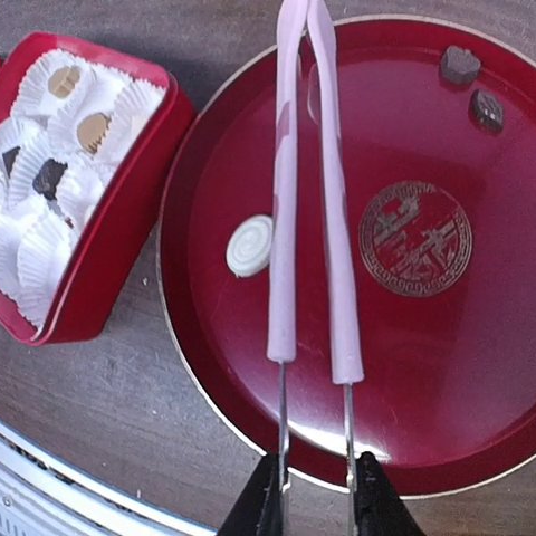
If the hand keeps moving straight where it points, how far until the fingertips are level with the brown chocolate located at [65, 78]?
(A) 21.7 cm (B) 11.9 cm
(A)
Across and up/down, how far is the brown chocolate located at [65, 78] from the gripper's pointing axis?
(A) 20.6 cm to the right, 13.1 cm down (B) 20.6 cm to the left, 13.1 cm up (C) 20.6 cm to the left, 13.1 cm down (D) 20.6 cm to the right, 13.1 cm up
(B)
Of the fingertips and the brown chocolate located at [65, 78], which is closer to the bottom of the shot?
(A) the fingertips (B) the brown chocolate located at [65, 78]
(A)
